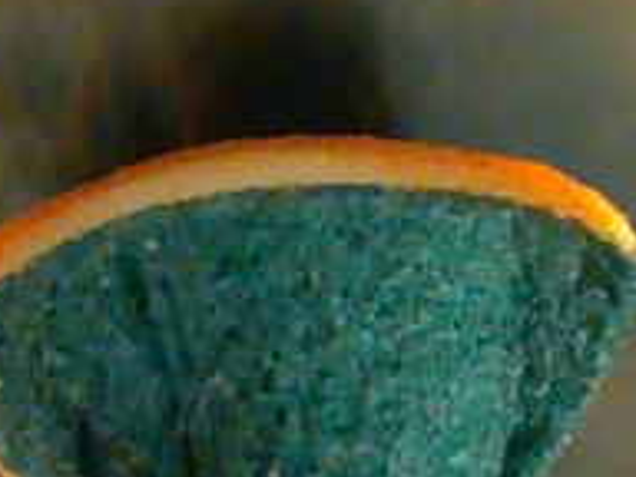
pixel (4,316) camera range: 7.9 cm
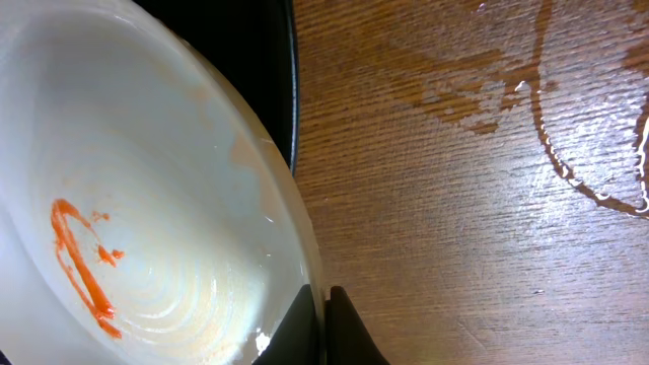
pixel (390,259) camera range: 14.9 cm
